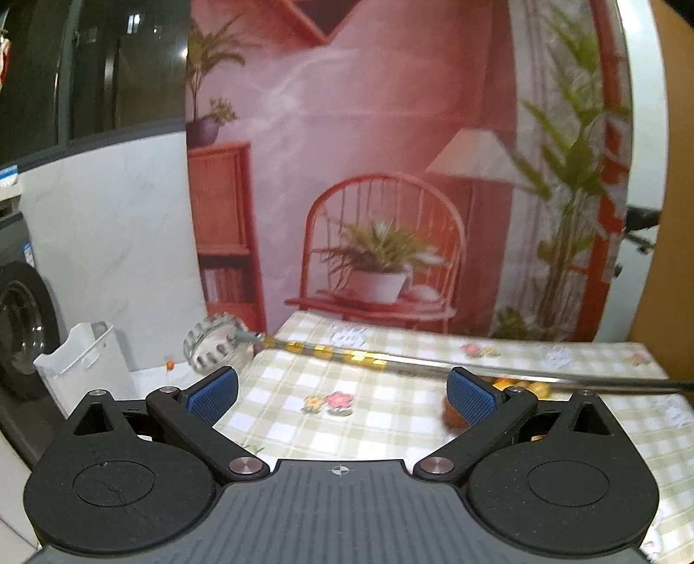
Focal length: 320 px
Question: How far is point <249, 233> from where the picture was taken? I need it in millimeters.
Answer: 843mm

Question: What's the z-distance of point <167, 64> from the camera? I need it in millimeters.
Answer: 1179mm

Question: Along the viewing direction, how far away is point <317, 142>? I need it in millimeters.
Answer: 723mm

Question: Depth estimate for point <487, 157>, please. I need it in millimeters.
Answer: 669mm

